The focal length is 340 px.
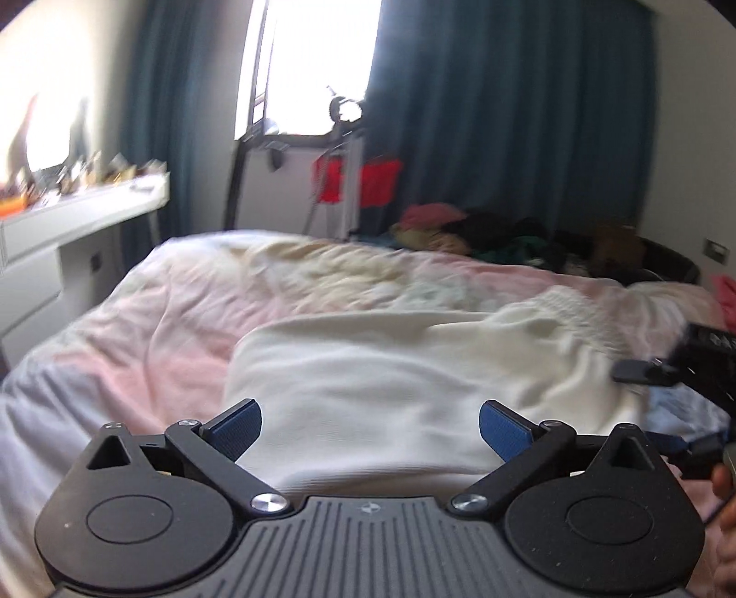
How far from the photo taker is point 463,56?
4.445 ft

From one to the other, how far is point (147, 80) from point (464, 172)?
201.4 centimetres

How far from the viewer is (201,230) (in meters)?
1.923

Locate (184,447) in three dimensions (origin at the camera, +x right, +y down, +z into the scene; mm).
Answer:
(-50, 34, 78)

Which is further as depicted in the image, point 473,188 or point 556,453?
point 473,188

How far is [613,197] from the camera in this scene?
5.075 ft

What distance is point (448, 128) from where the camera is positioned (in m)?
1.551

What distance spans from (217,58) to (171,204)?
100.1 centimetres

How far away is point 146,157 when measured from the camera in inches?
61.51

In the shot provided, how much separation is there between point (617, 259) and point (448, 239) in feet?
3.062

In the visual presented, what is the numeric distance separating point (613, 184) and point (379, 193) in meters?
1.421

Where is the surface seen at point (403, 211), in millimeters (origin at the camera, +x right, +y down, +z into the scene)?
(170, -574, 1731)

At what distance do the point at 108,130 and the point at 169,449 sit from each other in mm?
2373

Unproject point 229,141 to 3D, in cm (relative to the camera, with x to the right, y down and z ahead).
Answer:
(-85.2, -107.9, 173.6)

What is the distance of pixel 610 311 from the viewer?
596mm

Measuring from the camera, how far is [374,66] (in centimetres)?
143.2

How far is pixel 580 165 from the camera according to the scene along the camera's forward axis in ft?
4.966

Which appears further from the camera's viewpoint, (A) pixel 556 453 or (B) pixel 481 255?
(B) pixel 481 255

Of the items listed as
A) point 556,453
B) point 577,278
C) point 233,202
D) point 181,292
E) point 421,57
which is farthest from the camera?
point 421,57

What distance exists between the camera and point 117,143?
1.498 m

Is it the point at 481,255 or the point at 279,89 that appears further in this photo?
the point at 279,89

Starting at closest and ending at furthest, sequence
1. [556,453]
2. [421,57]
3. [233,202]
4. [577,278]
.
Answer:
[556,453] → [577,278] → [233,202] → [421,57]

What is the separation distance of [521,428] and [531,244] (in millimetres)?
1461
